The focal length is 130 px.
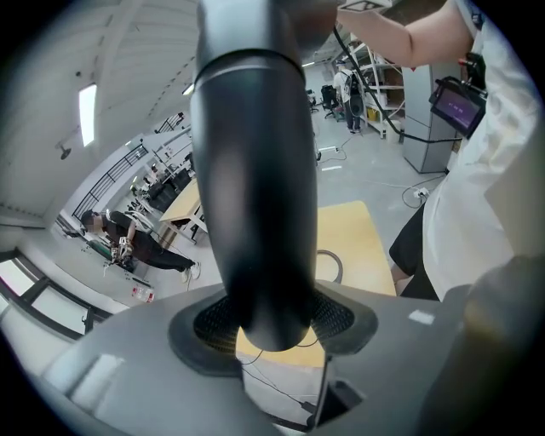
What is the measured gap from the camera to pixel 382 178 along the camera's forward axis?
1.470 meters

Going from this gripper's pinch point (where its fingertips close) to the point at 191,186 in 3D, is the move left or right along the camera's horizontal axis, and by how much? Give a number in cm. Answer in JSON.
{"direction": "left", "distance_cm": 133.5}

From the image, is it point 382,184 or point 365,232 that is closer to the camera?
point 365,232

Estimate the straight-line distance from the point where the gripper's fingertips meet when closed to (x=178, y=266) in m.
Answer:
2.184

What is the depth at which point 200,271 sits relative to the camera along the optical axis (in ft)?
5.532

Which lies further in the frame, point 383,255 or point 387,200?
point 387,200

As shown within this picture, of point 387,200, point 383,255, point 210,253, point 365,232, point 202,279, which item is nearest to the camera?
point 383,255

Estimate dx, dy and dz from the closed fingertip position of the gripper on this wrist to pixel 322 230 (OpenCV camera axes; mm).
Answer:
(203, 3, 406)

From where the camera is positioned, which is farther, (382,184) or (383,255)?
(382,184)

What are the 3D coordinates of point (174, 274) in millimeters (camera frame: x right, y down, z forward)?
(-1742, 1037, 1867)

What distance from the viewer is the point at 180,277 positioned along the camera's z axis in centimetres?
177.8

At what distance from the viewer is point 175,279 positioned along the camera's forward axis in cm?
177.9

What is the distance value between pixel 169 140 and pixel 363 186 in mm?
4638

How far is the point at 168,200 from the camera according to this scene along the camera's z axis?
6.139 feet

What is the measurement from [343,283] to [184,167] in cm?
412.5

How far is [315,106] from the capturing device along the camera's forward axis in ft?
16.355

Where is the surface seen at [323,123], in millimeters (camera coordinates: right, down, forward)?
(1713, -3134, 3585)

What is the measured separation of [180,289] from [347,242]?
2.342 m

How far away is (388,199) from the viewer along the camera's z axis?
1.262m

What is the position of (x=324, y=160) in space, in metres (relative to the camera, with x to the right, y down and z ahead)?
(1.009, -1.084, 2.238)

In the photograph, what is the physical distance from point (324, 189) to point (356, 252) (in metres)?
1.562

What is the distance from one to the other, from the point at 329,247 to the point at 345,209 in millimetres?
199

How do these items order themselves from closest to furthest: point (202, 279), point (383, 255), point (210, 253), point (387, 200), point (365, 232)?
point (383, 255)
point (365, 232)
point (387, 200)
point (202, 279)
point (210, 253)

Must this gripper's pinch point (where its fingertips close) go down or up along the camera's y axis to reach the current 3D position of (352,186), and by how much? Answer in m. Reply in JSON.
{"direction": "up", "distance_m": 0.492}

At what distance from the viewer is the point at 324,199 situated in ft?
5.495

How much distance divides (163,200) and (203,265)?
4.297ft

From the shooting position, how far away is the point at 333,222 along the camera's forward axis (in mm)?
515
